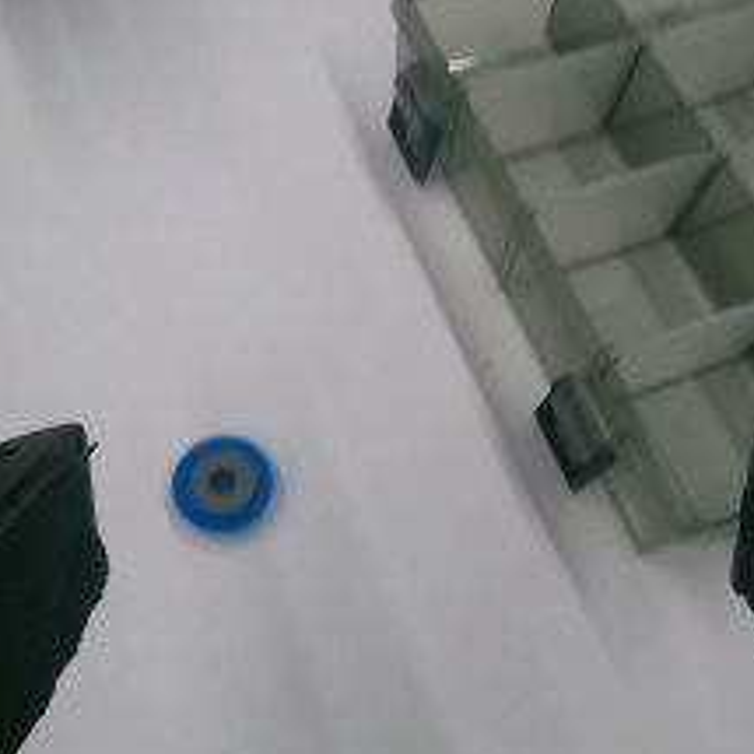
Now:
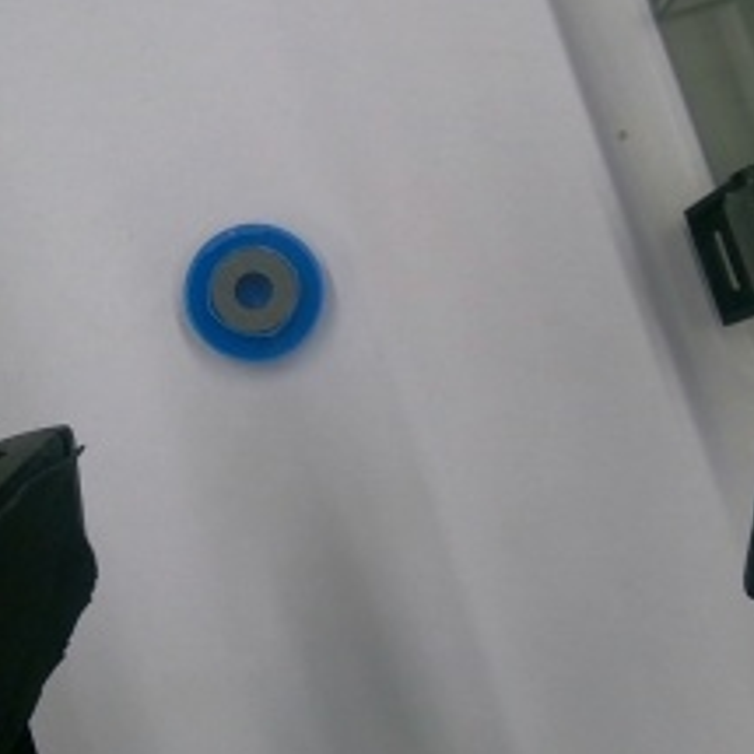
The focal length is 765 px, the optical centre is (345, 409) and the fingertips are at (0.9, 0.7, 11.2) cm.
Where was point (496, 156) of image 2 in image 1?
[397, 381]
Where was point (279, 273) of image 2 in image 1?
[241, 469]
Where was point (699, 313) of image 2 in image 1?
[556, 486]
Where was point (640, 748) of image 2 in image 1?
out of view
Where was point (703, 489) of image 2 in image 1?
[576, 614]
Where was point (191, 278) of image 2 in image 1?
[176, 476]
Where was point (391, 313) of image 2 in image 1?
[326, 496]
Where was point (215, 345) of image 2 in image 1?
[194, 523]
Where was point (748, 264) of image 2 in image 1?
[572, 444]
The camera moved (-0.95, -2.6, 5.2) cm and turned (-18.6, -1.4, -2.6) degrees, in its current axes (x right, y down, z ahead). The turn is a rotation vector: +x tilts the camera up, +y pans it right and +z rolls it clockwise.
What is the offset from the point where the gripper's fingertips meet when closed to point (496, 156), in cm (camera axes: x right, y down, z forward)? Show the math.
In image 1: (397, 381)
Lens distortion: small
With the camera's turn undone = (397, 381) rotated by (18.6, 1.4, 2.6) degrees = (427, 123)
Parallax in x = 427 - 496 = -69 px
Pixels from centre = 427 - 345 = 82 px
Depth = (focal length × move right - pixels from centre × move ahead) / parallax = (765 × (-0.95) - 82 × 5.2) / (-69) = (-726.75 - 426.4) / (-69) = -1153.15 / (-69) = 16.7 cm
Right of the camera = (x - centre x) × depth / focal length = (496 - 345) × 16.7 / 765 = 3.3 cm
Down from the camera = (y - centre y) × depth / focal length = (156 - 409) × 16.7 / 765 = -5.5 cm
From the fingertips = (right, down, depth) - fingertips = (3.3, -5.5, 16.7) - (0.9, 0.7, 11.2) = (2.4, -6.2, 5.5) cm
Between the fingers? no
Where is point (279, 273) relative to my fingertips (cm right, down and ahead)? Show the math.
In image 1: (241, 469)
Lens distortion: small
With the camera's turn undone = (241, 469) rotated by (18.6, 1.4, 2.6) degrees = (261, 212)
Parallax in y = 212 - 273 = -61 px
Pixels from centre = 212 - 409 = -197 px
Depth = (focal length × move down - pixels from centre × move ahead) / parallax = (765 × (-2.6) - (-197) × 5.2) / (-61) = (-1989 - (-1024.4)) / (-61) = -964.6 / (-61) = 15.8 cm
Right of the camera = (x - centre x) × depth / focal length = (279 - 345) × 15.8 / 765 = -1.4 cm
Down from the camera = (y - centre y) × depth / focal length = (273 - 409) × 15.8 / 765 = -2.8 cm
From the fingertips = (right, down, depth) - fingertips = (-1.4, -2.8, 15.8) - (0.9, 0.7, 11.2) = (-2.3, -3.5, 4.6) cm
Between the fingers? no
